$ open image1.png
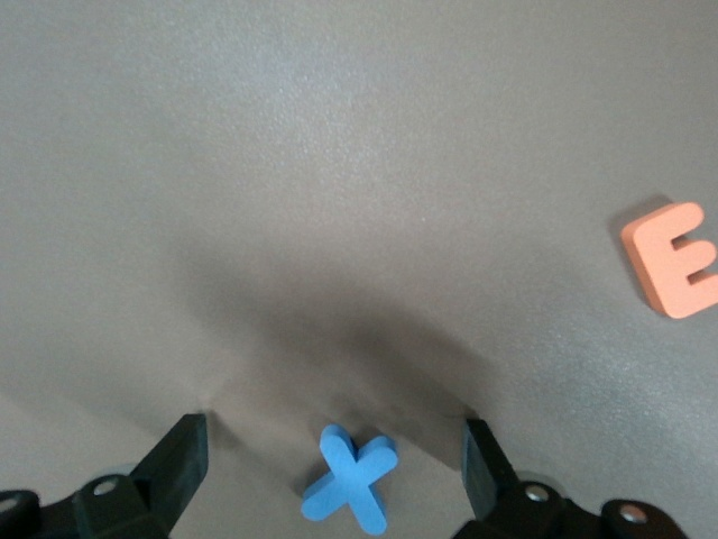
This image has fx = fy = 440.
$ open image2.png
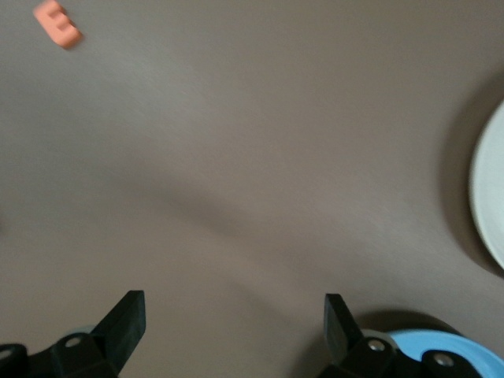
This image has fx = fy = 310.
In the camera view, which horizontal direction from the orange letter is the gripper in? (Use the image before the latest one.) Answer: left
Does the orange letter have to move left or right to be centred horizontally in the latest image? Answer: right
